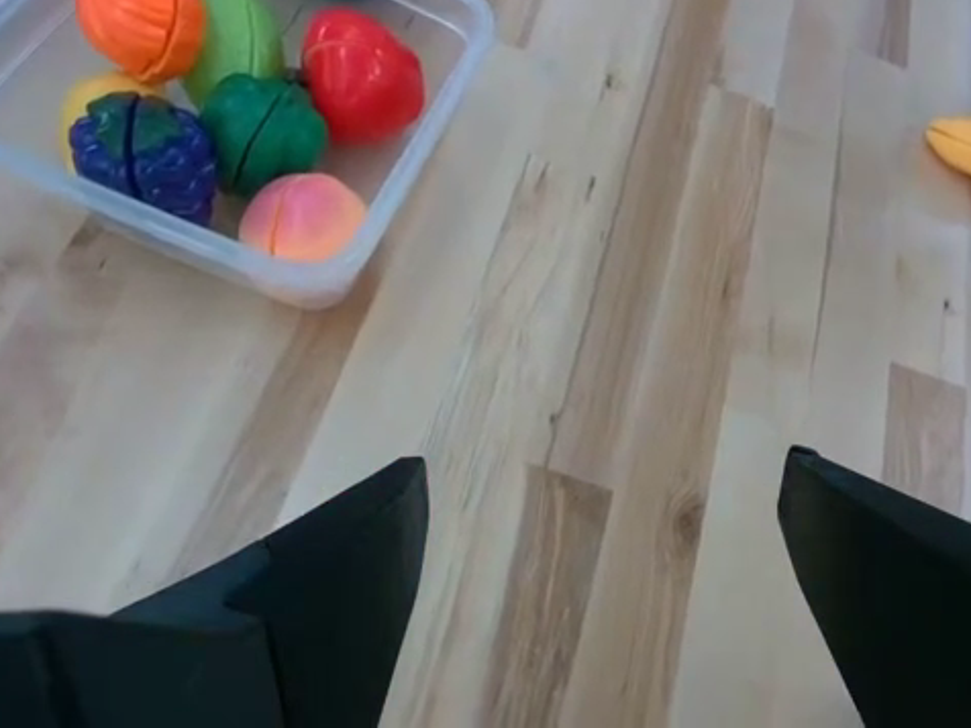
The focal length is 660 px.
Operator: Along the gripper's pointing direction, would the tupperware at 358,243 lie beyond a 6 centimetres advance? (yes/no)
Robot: Yes
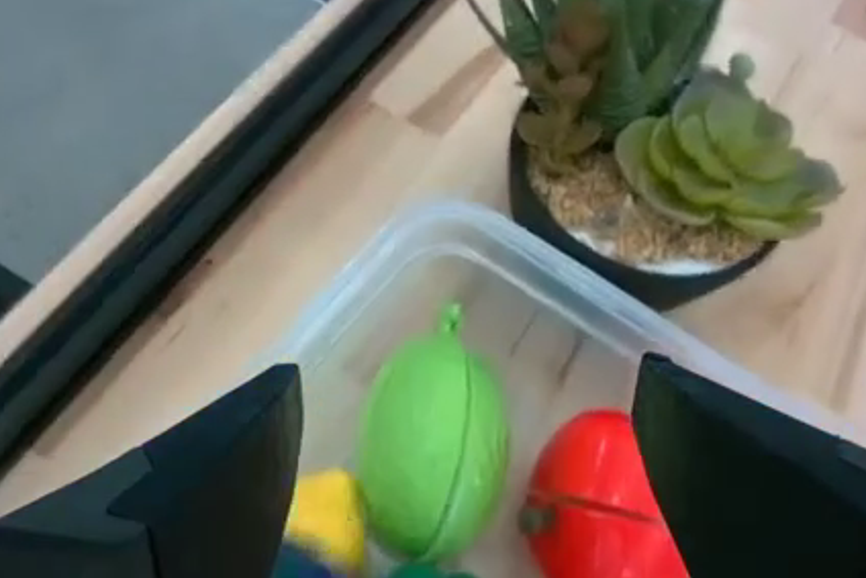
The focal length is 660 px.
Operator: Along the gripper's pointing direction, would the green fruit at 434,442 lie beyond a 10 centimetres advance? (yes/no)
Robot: No
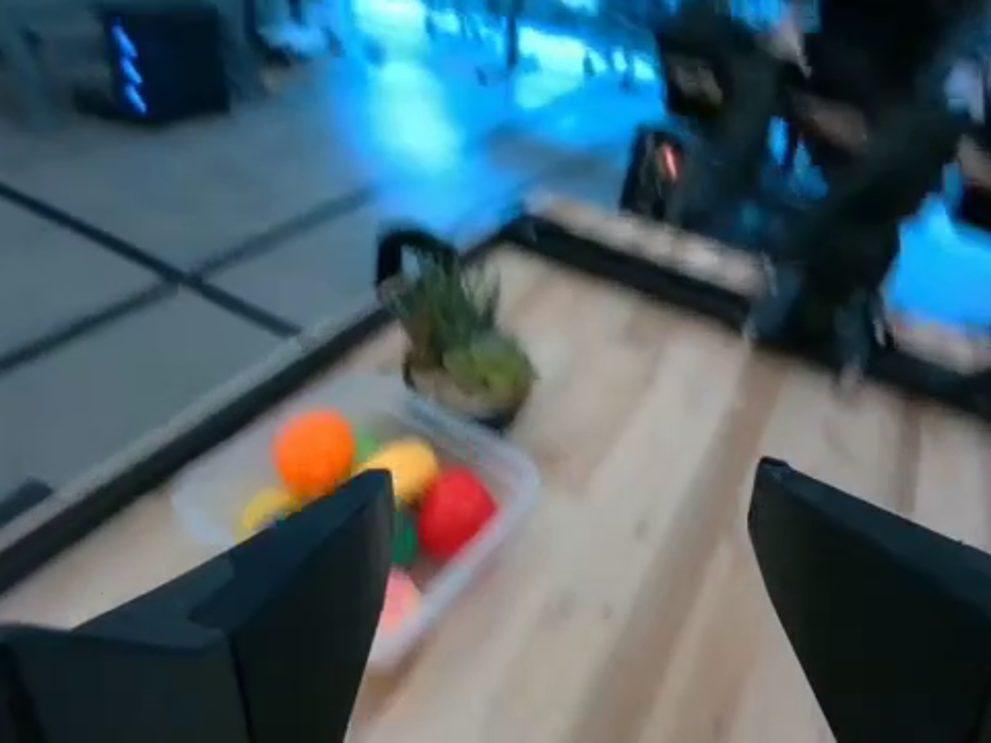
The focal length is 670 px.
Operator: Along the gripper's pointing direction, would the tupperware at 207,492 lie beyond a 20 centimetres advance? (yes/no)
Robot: Yes
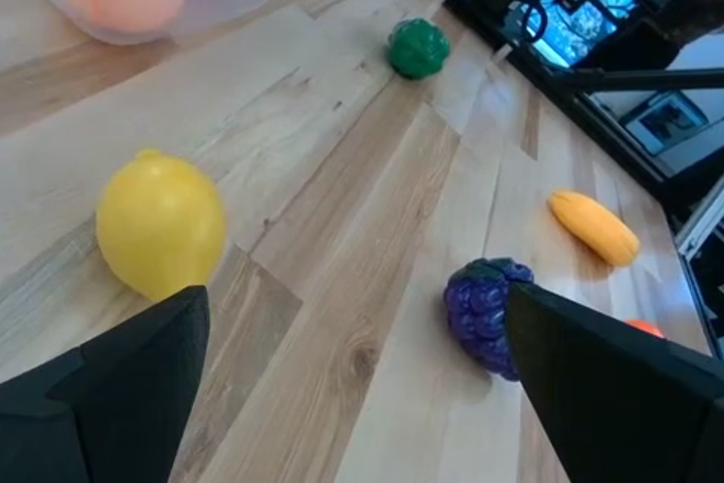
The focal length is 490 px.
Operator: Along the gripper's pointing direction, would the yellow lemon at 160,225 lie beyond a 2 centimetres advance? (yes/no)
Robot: Yes
